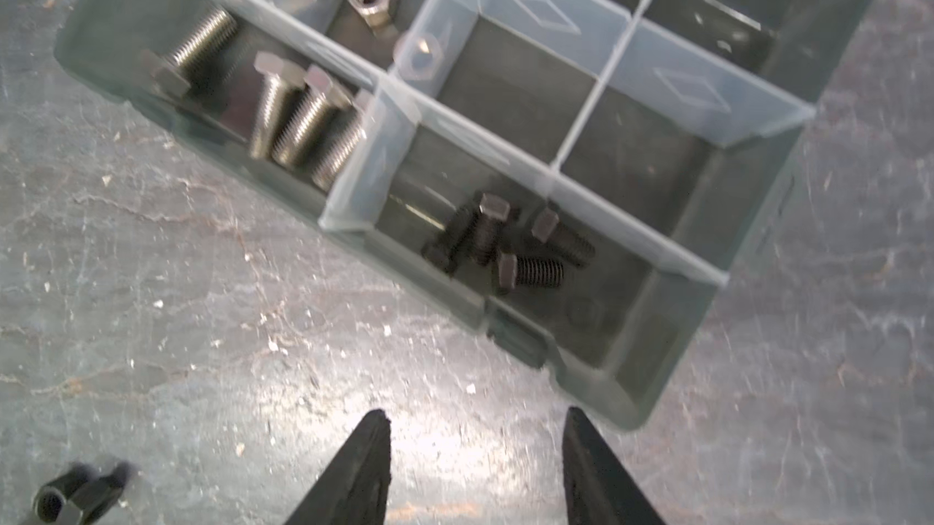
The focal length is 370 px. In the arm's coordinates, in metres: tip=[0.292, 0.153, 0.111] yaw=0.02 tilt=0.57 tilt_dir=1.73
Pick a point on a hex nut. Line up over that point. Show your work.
Hex nut: pixel (89, 504)
Where the gripper would land: (489, 346)
Error right in the image ~ -0.204 m
Error up in the image ~ -0.075 m
Image right, in the arm's axes = (cos(yaw), sin(yaw)) = (cos(0.02), sin(0.02)) = (1.000, 0.020)
Image up, in the arm's axes = (-sin(yaw), cos(yaw)) = (-0.020, 1.000)
Move = error right * image right + error up * image up = -0.204 * (1.000, 0.020) + (-0.075) * (-0.020, 1.000) = (-0.202, -0.079) m
New position = tip + move = (0.292, 0.153) + (-0.202, -0.079) = (0.090, 0.074) m
Distance to move = sqrt((-0.202)**2 + (-0.079)**2) = 0.217 m
Lined up to begin with (within 0.02 m)? 0.217 >= 0.02, so no
